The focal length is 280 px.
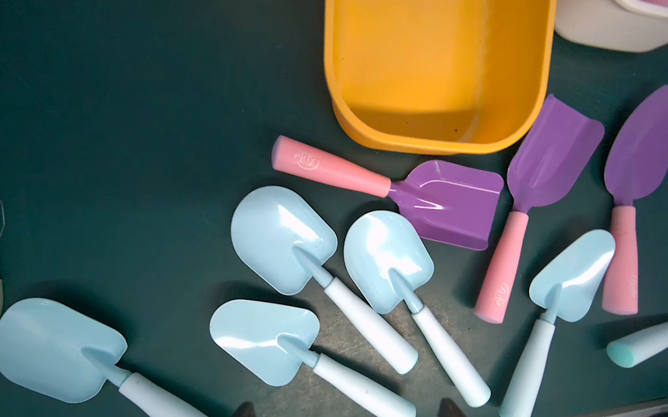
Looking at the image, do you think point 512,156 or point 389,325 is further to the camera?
point 512,156

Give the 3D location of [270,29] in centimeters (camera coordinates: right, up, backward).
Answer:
(-5.2, 13.9, -25.4)

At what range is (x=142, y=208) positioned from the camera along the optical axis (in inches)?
9.74

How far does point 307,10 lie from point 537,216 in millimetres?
284

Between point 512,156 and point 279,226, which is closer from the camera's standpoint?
point 279,226

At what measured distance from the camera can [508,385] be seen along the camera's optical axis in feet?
0.916

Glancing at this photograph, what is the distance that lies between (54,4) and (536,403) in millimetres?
561

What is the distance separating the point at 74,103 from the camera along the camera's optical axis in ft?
0.797

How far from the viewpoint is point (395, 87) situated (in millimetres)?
262

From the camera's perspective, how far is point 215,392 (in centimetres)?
25.4

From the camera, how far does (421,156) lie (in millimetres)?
266

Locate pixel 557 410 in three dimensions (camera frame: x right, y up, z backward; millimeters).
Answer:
(254, -214, -285)

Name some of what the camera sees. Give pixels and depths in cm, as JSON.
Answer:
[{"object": "green mat", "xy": [80, 103], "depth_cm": 24.3}]

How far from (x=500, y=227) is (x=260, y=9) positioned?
0.942 feet

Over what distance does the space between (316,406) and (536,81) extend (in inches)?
12.69

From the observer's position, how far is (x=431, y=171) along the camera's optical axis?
25.5cm

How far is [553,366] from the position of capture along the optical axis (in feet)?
0.929
